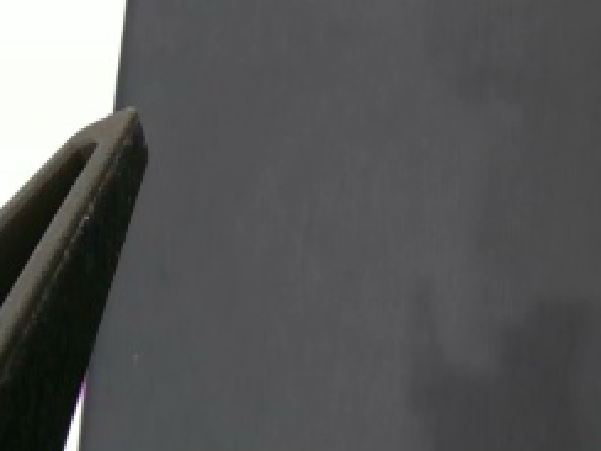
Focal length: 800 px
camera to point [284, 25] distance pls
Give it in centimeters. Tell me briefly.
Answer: The range from the camera to point [284, 25] is 45.5 centimeters.
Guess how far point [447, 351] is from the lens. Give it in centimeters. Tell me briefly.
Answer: The range from the camera to point [447, 351] is 41.2 centimeters.
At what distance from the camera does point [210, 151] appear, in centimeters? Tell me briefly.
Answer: Measured from the camera, point [210, 151] is 46.4 centimeters away.
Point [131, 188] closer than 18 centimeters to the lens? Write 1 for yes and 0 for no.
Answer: 1
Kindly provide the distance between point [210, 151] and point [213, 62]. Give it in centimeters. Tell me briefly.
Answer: Going straight from point [210, 151] to point [213, 62] covers 5.2 centimeters.
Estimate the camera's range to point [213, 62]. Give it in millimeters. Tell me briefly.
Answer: The range from the camera to point [213, 62] is 468 millimeters.
